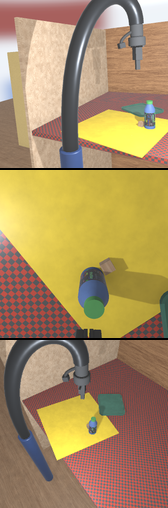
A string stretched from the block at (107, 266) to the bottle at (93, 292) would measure 3.8 inches.
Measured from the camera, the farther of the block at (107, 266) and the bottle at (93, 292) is the block.
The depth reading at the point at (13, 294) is 16.9 inches.
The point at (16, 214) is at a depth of 15.4 inches.
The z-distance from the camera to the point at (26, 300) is 16.9 inches.
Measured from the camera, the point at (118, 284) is 16.3 inches away.
